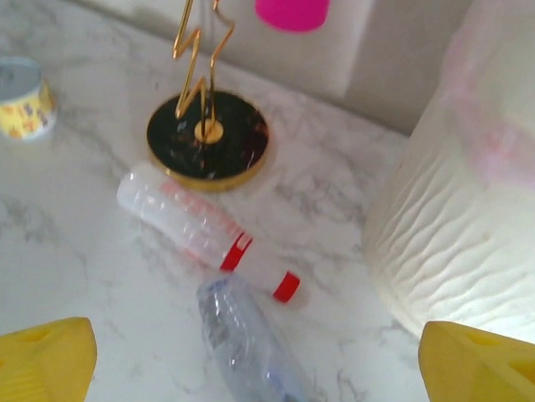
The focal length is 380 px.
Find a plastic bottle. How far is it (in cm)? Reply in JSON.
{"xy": [251, 349], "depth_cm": 31.5}
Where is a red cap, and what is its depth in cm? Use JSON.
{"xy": [287, 287], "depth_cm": 36.7}
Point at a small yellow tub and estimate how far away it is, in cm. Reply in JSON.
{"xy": [11, 100], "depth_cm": 41.7}
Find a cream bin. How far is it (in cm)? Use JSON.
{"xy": [476, 229], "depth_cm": 23.8}
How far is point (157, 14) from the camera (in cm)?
58.7
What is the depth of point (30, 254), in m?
0.39
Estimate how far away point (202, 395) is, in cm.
33.6
